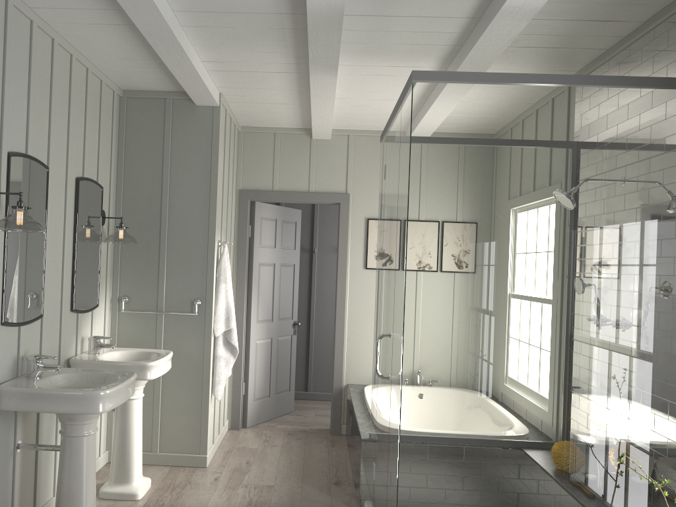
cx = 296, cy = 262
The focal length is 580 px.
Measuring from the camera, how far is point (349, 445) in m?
4.76

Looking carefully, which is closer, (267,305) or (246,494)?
(246,494)

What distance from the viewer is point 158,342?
14.2ft

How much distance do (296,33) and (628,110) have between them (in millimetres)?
1678

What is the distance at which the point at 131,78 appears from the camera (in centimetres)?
406

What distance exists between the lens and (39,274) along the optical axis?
3.17m

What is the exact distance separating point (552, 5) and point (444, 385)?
1.83 metres

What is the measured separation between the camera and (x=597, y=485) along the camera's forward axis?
241 cm

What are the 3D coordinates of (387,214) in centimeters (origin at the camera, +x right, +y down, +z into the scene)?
(49, -26, 318)

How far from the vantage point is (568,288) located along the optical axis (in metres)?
2.42

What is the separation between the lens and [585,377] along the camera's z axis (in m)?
2.42

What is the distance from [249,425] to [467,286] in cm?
350

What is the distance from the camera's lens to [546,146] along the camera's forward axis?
7.95 feet

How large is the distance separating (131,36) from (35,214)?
1.13m

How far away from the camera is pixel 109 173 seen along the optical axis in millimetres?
4212

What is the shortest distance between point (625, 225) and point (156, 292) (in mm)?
3115

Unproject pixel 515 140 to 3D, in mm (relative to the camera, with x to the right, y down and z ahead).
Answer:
(912, -510, 2430)

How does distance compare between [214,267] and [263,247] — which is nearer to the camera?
[214,267]

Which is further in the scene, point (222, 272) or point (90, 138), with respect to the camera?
point (222, 272)

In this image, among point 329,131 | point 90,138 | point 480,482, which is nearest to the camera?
point 480,482

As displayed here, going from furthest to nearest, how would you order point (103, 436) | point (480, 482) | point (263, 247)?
point (263, 247) > point (103, 436) > point (480, 482)

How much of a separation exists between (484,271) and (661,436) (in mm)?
989

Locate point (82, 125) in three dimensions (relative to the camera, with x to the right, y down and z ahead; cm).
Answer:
(-136, -87, 371)
